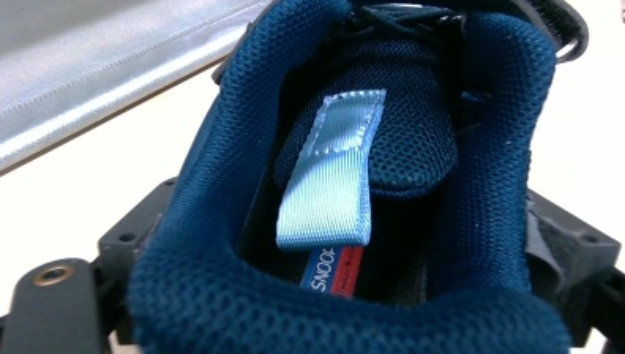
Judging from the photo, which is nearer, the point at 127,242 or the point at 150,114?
the point at 127,242

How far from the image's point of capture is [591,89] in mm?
202

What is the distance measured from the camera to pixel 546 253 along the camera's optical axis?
0.221 feet

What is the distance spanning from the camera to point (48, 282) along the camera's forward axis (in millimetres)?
66

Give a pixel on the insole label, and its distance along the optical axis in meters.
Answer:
(335, 271), 0.072 meters

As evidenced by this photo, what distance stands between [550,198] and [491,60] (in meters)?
0.121

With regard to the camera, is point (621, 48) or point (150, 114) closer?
point (150, 114)

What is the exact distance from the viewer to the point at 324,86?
0.275ft

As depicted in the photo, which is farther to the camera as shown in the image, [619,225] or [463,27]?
[619,225]

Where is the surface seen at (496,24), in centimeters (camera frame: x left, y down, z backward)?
(-3.8, -3.1, -7.0)

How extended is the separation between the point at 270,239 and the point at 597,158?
0.185 metres

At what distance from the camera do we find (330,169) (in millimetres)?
74

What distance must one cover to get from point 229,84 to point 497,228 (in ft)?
0.195

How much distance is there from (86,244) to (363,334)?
128 millimetres

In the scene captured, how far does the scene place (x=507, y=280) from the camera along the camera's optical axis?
2.42 inches

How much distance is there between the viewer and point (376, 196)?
0.073 metres

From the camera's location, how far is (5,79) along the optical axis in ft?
0.547

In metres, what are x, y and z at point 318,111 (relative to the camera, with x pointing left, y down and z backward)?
(-0.001, -0.016, -0.081)
